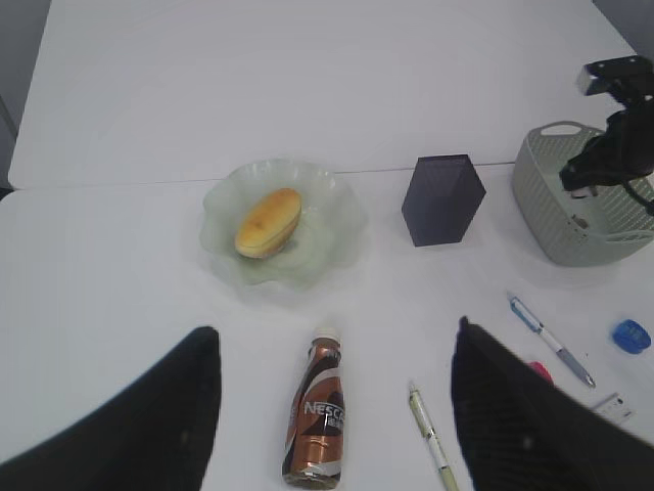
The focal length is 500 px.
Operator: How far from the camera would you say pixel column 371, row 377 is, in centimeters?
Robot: 59.3
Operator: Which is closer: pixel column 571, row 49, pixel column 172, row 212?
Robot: pixel column 172, row 212
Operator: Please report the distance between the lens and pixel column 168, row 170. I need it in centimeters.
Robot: 75.5
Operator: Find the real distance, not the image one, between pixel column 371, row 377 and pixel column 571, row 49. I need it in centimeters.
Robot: 85.9
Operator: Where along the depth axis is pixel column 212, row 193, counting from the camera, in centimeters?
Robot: 66.4
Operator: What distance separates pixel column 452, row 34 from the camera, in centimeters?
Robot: 105.5
